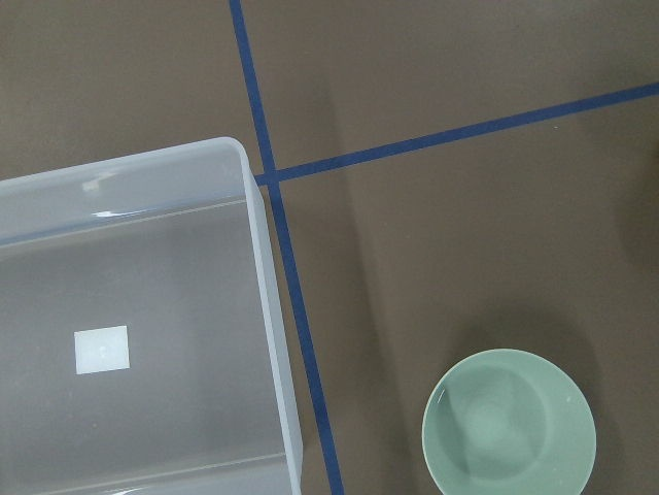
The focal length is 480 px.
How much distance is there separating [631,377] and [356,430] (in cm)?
22.0

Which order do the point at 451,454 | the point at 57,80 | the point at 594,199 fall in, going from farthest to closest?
the point at 57,80, the point at 594,199, the point at 451,454

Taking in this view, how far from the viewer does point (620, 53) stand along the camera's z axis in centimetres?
41.8

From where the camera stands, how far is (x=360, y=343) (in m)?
0.39

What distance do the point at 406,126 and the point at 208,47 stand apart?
0.20m

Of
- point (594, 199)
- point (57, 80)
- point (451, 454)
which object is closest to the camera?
point (451, 454)

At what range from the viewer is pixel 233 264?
407 millimetres

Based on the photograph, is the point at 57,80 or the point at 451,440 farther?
the point at 57,80

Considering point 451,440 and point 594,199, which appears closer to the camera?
point 451,440

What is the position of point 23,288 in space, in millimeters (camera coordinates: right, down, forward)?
(-266, 33, 414)

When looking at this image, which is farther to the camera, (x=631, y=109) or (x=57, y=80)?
(x=57, y=80)

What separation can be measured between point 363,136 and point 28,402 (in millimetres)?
362

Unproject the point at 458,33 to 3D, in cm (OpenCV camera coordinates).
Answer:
(11.5, -19.4, 42.9)

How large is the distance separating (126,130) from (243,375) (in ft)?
0.80

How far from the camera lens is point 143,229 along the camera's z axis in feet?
1.36

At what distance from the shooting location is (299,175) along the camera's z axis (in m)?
0.42

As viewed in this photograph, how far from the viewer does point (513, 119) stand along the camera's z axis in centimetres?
41.4

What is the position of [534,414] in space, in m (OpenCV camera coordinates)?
(0.158, 0.126, 0.369)

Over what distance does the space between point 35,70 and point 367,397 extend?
42.3 cm

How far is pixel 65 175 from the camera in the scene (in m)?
0.30

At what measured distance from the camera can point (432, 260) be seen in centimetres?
39.9

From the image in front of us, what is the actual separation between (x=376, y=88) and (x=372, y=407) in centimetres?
27.3

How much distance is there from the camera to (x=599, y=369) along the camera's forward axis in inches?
14.89
